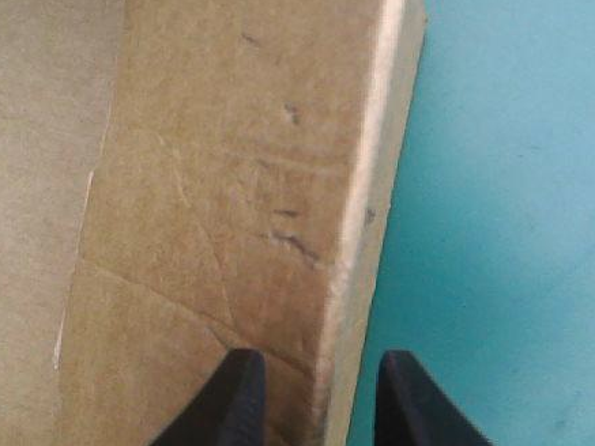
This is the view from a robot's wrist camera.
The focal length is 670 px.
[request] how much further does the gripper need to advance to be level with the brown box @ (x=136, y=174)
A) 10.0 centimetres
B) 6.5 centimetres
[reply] B)
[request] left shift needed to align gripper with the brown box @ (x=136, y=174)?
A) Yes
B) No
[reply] A)
